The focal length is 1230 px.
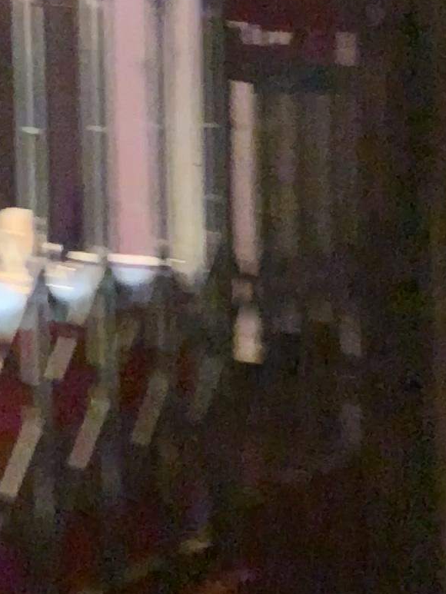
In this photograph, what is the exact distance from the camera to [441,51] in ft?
9.96

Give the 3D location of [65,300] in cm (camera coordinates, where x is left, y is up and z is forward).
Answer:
(26, 0, 207)

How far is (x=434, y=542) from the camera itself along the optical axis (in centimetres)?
319

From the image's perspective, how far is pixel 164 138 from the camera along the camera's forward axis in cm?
224

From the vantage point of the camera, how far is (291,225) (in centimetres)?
276

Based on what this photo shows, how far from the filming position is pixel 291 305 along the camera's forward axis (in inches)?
110

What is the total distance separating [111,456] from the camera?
2185 mm

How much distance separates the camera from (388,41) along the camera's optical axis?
9.45 ft

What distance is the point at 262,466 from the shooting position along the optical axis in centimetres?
277

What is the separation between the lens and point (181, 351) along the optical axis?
2.32m
